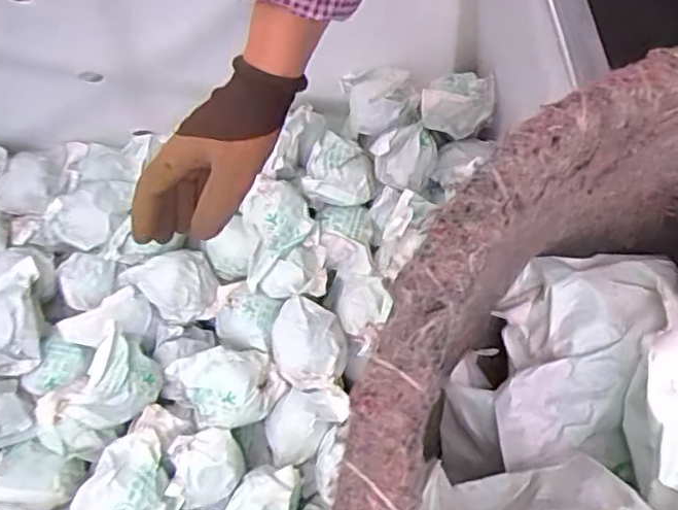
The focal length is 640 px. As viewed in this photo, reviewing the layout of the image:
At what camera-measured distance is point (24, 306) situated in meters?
0.899

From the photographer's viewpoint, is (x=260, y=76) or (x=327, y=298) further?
(x=327, y=298)

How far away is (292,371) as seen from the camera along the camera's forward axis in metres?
0.844

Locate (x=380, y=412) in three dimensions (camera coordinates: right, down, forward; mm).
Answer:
(12, 42, 177)

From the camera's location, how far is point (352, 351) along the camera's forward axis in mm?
879

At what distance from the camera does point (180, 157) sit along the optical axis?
498 mm

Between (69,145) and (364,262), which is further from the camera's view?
(69,145)

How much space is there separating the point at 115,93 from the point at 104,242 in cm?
25.0

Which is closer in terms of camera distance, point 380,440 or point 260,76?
point 380,440

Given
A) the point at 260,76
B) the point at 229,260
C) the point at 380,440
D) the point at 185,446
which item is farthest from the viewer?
the point at 229,260

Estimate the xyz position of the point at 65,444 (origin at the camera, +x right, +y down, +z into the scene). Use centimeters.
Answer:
(-33.9, 23.2, 87.3)

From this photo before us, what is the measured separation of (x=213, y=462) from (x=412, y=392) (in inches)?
27.52

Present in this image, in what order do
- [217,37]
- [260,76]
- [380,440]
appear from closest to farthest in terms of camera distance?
1. [380,440]
2. [260,76]
3. [217,37]

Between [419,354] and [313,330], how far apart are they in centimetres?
65.8

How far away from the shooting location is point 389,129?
0.872 meters

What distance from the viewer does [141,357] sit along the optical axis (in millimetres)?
859

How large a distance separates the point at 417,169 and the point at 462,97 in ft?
0.378

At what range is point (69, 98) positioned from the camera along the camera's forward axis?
3.303 feet

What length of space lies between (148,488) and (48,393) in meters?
0.195

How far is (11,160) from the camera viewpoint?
3.167 feet

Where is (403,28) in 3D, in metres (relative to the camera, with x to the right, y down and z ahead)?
(0.095, -0.332, 0.898)

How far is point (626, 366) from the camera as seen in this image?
278 mm

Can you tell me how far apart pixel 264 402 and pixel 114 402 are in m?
0.180
